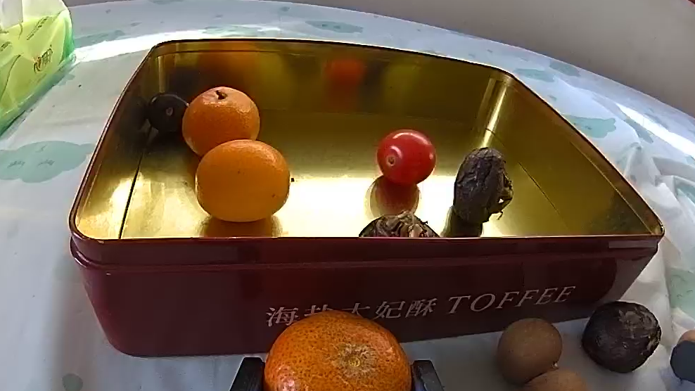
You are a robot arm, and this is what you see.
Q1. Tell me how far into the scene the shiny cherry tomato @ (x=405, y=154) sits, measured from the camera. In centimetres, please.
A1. roughly 21.1 cm

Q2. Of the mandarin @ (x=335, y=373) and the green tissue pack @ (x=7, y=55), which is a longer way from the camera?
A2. the green tissue pack

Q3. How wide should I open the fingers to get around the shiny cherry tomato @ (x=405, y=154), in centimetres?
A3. roughly 3.0 cm

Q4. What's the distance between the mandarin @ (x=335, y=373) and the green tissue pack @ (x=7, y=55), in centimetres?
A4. roughly 29.2 cm

